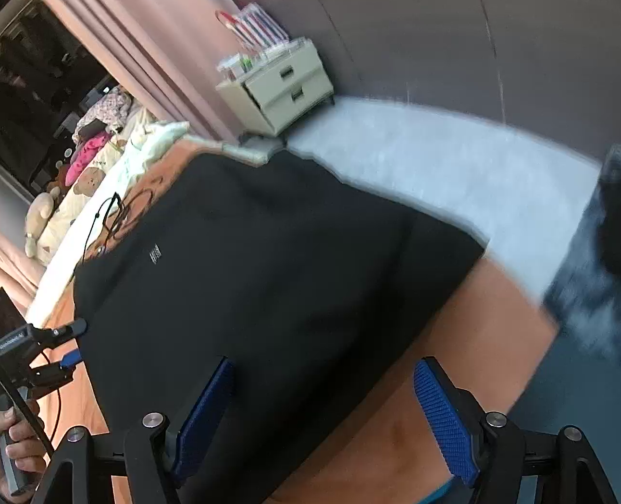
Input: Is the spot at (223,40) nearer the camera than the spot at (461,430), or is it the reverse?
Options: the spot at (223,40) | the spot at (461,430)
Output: the spot at (461,430)
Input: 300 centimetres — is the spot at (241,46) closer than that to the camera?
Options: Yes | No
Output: Yes
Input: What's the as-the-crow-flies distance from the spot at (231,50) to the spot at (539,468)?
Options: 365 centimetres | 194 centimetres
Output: 194 centimetres
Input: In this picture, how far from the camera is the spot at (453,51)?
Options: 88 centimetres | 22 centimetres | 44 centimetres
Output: 88 centimetres
